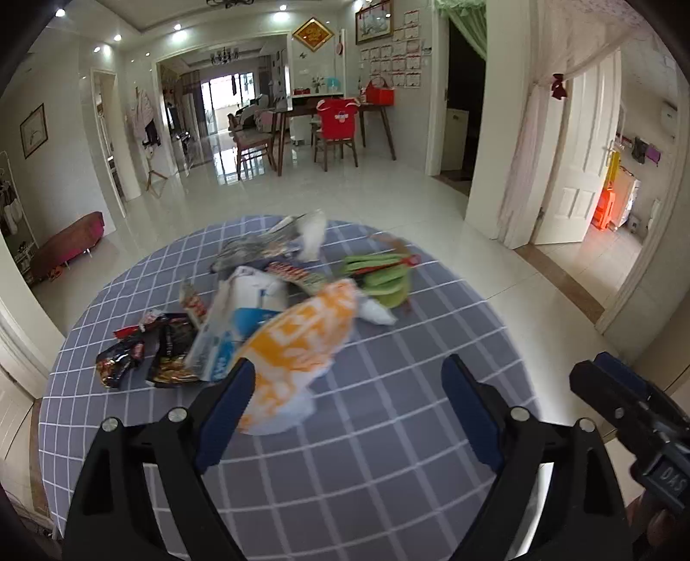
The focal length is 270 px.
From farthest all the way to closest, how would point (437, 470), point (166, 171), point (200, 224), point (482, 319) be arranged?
point (166, 171) > point (200, 224) > point (482, 319) > point (437, 470)

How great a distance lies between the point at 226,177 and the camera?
275.1 centimetres

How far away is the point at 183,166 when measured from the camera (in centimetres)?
340.4

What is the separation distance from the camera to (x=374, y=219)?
178.3cm

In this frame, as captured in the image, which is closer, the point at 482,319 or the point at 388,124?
the point at 482,319

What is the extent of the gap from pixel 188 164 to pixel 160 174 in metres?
0.56

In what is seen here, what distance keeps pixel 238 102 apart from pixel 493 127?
4711mm

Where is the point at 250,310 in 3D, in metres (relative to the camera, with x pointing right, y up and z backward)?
(-0.081, -0.018, -0.213)

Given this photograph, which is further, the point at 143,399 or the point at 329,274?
the point at 329,274

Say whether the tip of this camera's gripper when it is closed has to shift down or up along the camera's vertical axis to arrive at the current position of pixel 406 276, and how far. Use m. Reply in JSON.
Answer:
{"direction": "up", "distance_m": 0.046}

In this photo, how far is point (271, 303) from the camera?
22.9 cm

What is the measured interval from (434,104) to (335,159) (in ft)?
4.54

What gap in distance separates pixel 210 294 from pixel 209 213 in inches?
83.91

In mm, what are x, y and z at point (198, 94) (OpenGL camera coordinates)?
(-2731, 3549, -3310)

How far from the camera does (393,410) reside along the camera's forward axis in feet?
0.59

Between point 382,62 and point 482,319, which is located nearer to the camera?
point 482,319

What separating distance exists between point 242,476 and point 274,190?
95.55 inches

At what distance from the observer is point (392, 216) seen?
5.947ft

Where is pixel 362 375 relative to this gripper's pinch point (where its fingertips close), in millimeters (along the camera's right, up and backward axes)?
(12, -34, -73)

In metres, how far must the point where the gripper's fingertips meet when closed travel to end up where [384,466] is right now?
0.09

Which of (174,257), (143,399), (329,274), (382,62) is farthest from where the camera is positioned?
(382,62)

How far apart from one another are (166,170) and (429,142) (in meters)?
3.74

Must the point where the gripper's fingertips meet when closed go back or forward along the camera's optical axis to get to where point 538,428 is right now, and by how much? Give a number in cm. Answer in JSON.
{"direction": "back", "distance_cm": 7.4}

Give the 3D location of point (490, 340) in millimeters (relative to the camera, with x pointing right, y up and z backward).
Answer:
(135, -49, -222)

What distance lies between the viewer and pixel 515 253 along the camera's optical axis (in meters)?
1.50

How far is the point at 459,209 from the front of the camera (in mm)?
1940

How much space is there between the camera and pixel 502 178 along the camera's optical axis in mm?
1327
